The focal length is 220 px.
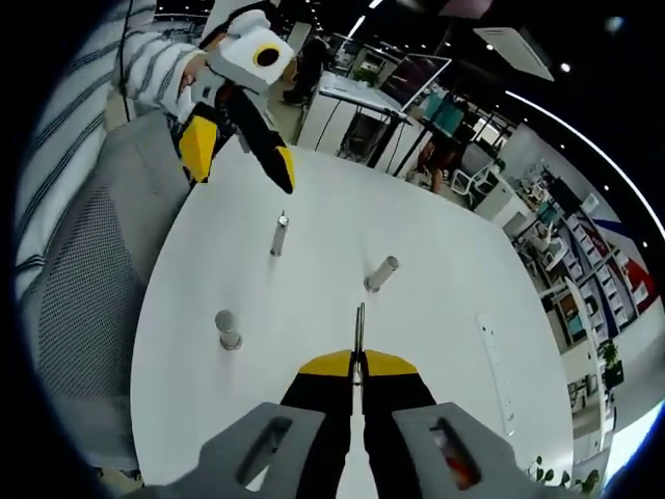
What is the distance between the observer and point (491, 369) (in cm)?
32.3

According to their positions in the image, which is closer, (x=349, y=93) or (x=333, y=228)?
(x=333, y=228)

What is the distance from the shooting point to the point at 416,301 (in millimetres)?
352

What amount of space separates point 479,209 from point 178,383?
374.1 cm

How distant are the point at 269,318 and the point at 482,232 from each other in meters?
0.777

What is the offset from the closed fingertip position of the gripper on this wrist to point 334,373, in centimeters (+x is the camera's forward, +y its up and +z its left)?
(-4.1, 1.1, 1.0)

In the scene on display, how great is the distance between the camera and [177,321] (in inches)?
7.22

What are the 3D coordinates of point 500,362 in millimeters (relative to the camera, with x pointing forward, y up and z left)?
(344, -229, -326)

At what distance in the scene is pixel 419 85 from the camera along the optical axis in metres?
0.478

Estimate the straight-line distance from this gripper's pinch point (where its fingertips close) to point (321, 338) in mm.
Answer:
135

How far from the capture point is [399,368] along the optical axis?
89 millimetres

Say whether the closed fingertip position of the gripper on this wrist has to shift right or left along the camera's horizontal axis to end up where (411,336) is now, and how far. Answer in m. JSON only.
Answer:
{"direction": "right", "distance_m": 0.093}

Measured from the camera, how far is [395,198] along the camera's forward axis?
54.9 centimetres

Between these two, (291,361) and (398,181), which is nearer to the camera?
(291,361)

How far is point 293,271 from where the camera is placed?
294 mm

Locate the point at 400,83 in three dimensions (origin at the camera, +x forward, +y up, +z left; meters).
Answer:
(0.571, 0.583, -0.183)

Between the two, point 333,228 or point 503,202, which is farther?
point 503,202

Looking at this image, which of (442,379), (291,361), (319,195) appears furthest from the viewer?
(319,195)

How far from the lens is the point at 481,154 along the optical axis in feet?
6.270

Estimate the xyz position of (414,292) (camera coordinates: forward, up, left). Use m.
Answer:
(0.363, -0.065, -0.115)

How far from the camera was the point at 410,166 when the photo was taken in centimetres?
214.6

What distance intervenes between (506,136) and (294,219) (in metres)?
6.039

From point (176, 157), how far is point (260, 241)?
21.4 cm

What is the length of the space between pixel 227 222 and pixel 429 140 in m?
2.197

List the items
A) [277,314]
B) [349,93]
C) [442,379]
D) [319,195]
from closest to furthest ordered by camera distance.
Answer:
1. [277,314]
2. [442,379]
3. [319,195]
4. [349,93]

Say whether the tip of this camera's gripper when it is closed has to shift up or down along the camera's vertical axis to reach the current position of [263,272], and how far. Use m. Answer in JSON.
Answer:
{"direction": "up", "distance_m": 0.038}

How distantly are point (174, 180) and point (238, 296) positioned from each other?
0.752ft
